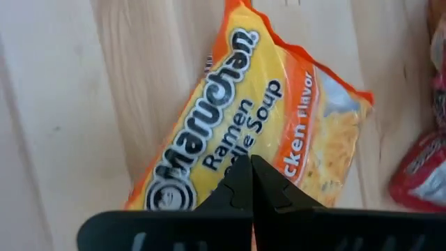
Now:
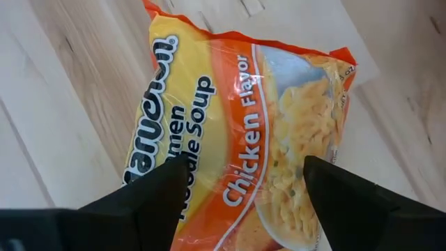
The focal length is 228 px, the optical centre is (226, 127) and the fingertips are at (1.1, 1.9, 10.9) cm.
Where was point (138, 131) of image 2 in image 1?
[193, 111]
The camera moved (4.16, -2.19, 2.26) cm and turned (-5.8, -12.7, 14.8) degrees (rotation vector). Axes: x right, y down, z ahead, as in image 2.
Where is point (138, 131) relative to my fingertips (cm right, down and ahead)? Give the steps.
In image 1: (193, 111)
Lens distortion: small
With the camera's turn undone = (193, 111) rotated by (5.8, 12.7, -14.8) degrees = (237, 90)
Shift in x = 237 − 138 = 99 px
Pixels from centre = 237 − 226 = 11 px
Depth = (focal length × move right − pixels from centre × move ahead) ÷ shift = (228 × 4.16 − 11 × 2.26) ÷ 99 = (948.48 − 24.86) ÷ 99 = 923.62 ÷ 99 = 9.3 cm
Right of the camera = (x − centre x) × depth ÷ focal length = (138 − 226) × 9.3 ÷ 228 = -3.6 cm
Down from the camera = (y − centre y) × depth ÷ focal length = (131 − 127) × 9.3 ÷ 228 = 0.2 cm
Offset = (right, down, depth) − fingertips = (-3.6, 0.2, 9.3) − (1.1, 1.9, 10.9) = (-4.7, -1.7, -1.6) cm
Between the fingers? no
